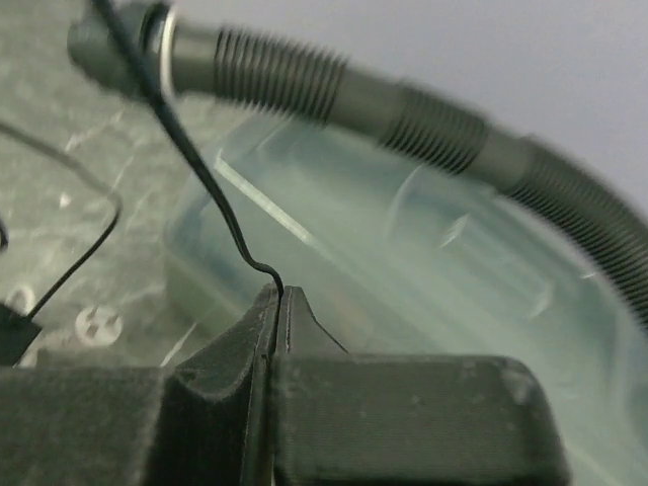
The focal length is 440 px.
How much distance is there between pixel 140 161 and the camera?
0.484 m

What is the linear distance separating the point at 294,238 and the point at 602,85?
1.106 feet

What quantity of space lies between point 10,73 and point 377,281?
48.4cm

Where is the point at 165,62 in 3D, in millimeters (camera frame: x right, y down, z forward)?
(-93, -106, 251)

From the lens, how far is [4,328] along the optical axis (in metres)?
0.265

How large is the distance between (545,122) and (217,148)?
0.349 m

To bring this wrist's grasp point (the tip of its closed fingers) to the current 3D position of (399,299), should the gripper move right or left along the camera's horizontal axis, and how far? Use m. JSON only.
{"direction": "right", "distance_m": 0.059}

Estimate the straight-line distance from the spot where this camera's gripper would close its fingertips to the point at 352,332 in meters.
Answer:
0.163

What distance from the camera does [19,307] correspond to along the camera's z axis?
362 mm

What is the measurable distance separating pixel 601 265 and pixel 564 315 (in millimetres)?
45

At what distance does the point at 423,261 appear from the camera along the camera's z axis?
11.44 inches

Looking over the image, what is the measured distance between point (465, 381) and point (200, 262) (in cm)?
31.6

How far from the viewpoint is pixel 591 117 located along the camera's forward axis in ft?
1.424

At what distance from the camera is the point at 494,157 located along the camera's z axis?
294 millimetres

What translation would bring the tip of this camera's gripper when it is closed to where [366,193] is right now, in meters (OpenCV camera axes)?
(0.041, -0.051, 0.148)

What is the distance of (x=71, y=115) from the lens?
47.6 centimetres

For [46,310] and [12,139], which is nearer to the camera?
[46,310]

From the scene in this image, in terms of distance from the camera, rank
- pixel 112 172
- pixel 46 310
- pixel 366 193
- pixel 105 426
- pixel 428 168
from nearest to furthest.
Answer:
pixel 105 426 → pixel 366 193 → pixel 428 168 → pixel 46 310 → pixel 112 172

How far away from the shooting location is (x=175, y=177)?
49.4 cm

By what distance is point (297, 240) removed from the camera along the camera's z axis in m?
0.276

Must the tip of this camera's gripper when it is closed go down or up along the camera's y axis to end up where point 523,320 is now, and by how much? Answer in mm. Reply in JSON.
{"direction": "down", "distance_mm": 34}

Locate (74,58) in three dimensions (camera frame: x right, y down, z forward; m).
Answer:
(-0.152, -0.112, 0.257)

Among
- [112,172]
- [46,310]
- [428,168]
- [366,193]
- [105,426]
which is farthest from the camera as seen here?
[112,172]

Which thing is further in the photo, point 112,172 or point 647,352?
point 112,172

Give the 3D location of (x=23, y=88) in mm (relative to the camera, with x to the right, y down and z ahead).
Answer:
(-336, -173, 469)

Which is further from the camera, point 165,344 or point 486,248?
point 165,344

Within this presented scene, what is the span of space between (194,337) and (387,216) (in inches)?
9.04
